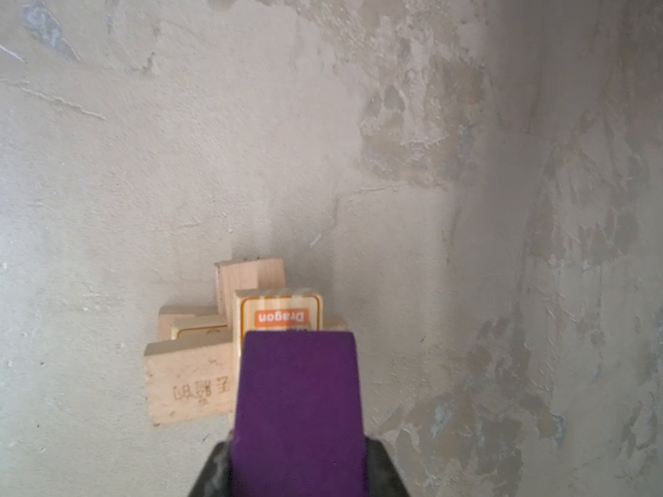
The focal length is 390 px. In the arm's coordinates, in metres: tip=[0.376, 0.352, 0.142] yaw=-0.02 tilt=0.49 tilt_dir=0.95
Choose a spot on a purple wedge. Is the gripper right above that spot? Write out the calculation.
Purple wedge: pixel (296, 434)
Going straight down, the gripper lands at: (291, 471)
Gap right in the image ≈ 0.000 m
Gap up in the image ≈ 0.012 m
Image right, in the arm's axes = (cos(yaw), sin(yaw)) = (cos(-0.02), sin(-0.02)) = (1.000, -0.020)
Image up, in the arm's axes = (-sin(yaw), cos(yaw)) = (0.020, 1.000)
Move = gap right · image right + gap up · image up = 0.000 · (1.000, -0.020) + 0.012 · (0.020, 1.000) = (0.000, 0.012) m
Target = tip + move = (0.376, 0.352) + (0.000, 0.012) = (0.376, 0.364) m
Length of the move = √(0.000² + 0.012²) = 0.012 m
Lined up (within 0.02 m)? 0.012 < 0.02, so yes
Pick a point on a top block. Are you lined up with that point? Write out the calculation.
Top block: pixel (280, 315)
Going straight down, the gripper lands at: (291, 471)
Gap right in the image ≈ 0.006 m (as if seen from straight overhead; perspective puts the point's pixel left of the landing spot)
Gap up in the image ≈ 0.027 m
Image right, in the arm's axes = (cos(yaw), sin(yaw)) = (cos(-0.02), sin(-0.02)) = (1.000, -0.020)
Image up, in the arm's axes = (-sin(yaw), cos(yaw)) = (0.020, 1.000)
Move = gap right · image right + gap up · image up = 0.006 · (1.000, -0.020) + 0.027 · (0.020, 1.000) = (0.007, 0.027) m
Target = tip + move = (0.376, 0.352) + (0.007, 0.027) = (0.383, 0.379) m
Length of the move = √(0.007² + 0.027²) = 0.028 m
Lined up (within 0.02 m)? 0.028 ≥ 0.02, so no
